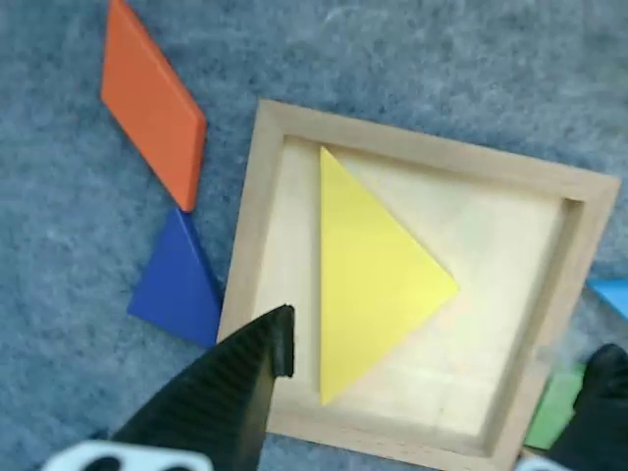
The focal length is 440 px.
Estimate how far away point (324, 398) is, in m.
0.168
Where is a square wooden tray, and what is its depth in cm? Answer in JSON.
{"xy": [267, 210], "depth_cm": 15.9}
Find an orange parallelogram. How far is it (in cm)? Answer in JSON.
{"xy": [152, 112], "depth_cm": 15.1}
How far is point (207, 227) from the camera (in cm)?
16.8
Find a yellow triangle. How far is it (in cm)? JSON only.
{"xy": [373, 276], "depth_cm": 15.6}
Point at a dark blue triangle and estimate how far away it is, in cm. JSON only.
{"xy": [178, 285], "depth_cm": 16.5}
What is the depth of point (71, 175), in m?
0.169
